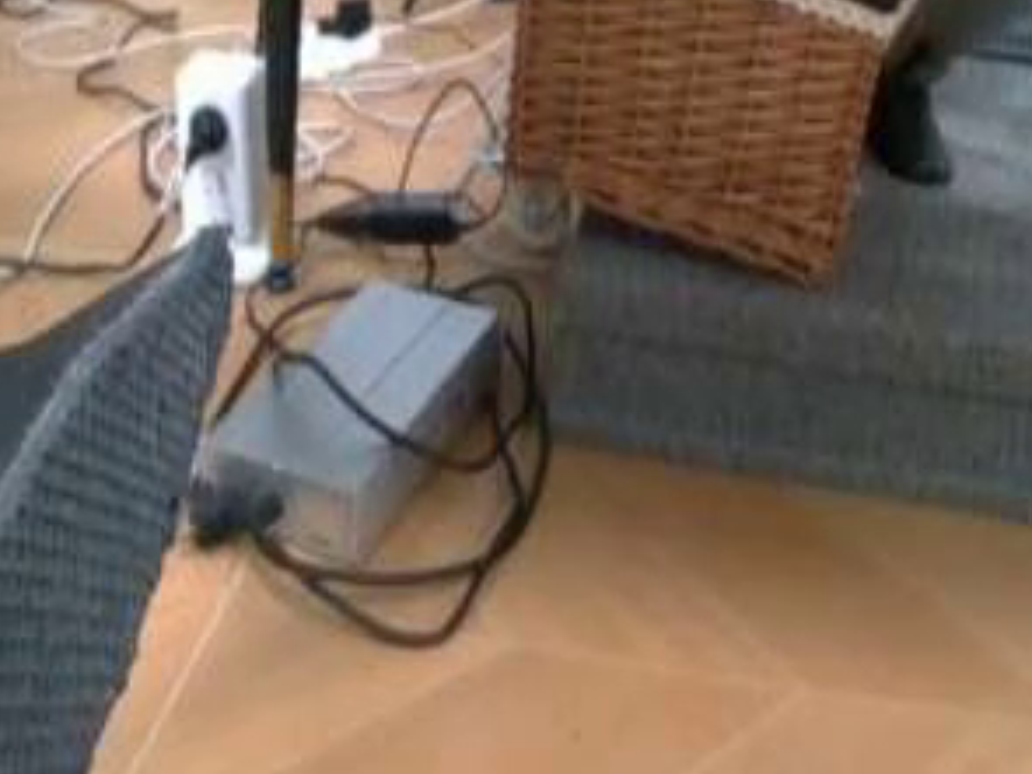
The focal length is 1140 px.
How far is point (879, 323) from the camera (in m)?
0.903
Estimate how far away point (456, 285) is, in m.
1.171
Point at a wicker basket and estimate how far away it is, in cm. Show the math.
Location: (690, 85)
Opposite edges: (521, 38), (859, 151)
Size in the image = √((859 − 521)² + (151 − 38)²) = 356 px
Real size ≈ 28.5 cm
Depth = focal length × real size ÷ size in the image = 1140 × 28.5 ÷ 356 = 91.3 cm
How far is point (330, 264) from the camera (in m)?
1.187
